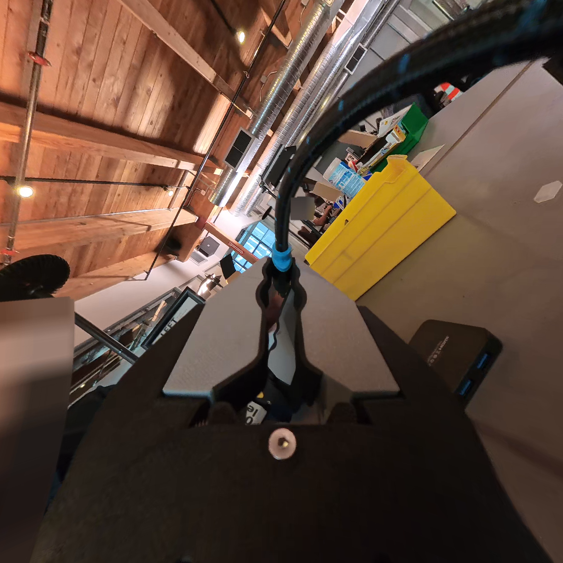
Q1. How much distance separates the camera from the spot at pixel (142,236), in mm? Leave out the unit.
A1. 4775

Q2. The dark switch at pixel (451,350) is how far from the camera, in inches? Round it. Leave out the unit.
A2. 7

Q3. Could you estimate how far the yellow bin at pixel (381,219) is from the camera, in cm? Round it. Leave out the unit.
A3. 33

